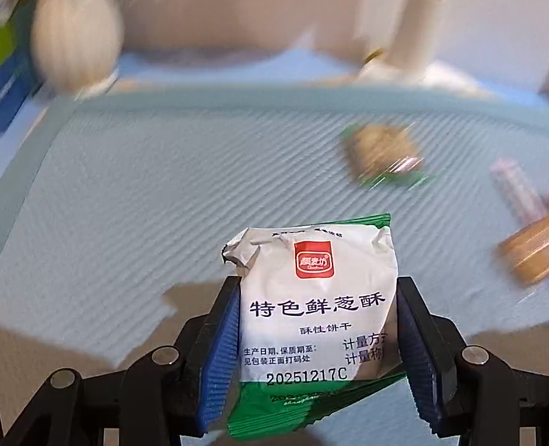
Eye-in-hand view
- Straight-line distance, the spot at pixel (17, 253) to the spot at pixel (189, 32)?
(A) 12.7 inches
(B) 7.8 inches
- A
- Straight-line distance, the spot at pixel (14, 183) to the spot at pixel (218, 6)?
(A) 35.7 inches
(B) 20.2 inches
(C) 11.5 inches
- C
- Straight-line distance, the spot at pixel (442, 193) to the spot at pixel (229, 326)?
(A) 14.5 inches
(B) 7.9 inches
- B
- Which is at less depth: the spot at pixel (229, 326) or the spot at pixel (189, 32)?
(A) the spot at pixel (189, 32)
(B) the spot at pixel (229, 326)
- B
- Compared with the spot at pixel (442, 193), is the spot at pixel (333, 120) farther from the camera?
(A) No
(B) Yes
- B
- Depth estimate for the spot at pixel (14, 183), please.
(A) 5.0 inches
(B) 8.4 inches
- B
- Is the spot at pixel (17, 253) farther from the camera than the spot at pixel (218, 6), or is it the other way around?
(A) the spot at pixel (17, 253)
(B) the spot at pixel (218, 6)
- B
